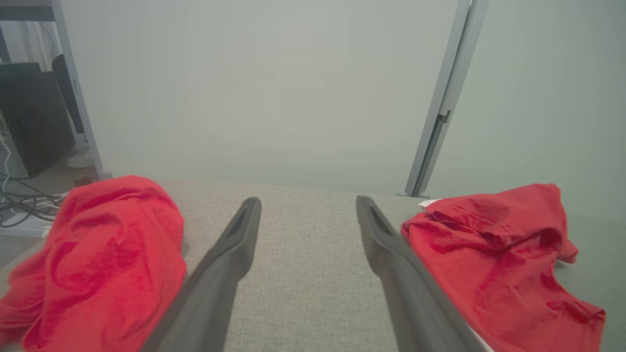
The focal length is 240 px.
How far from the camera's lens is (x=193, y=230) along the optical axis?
1.040 feet

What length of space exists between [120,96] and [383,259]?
83.3cm

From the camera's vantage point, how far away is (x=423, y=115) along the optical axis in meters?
0.667

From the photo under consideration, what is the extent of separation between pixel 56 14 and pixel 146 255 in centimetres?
75.2

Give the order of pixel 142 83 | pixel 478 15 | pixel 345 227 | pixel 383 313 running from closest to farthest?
pixel 383 313
pixel 345 227
pixel 478 15
pixel 142 83

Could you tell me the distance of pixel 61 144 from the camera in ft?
4.329

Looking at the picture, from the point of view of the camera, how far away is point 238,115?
66.8 cm

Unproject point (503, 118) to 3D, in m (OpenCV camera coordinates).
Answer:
(0.540, -0.196, 0.666)

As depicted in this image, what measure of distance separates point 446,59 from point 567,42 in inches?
12.28

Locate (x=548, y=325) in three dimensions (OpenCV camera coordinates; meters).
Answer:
(0.224, 0.131, 0.215)

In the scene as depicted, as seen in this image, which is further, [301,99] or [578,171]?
[578,171]

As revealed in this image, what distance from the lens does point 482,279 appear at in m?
0.251

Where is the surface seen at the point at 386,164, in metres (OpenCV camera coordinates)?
(0.225, -0.070, 0.735)

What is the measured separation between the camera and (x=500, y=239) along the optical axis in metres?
0.254

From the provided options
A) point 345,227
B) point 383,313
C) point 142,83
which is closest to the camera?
point 383,313

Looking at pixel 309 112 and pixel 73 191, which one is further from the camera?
pixel 309 112

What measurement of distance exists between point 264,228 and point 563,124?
89.2cm

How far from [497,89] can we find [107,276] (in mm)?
872

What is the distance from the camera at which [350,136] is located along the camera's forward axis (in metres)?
0.695

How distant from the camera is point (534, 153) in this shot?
706 millimetres

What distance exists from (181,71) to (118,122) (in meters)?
0.252

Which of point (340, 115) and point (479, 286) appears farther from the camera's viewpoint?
point (340, 115)

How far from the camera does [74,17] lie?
21.50 inches
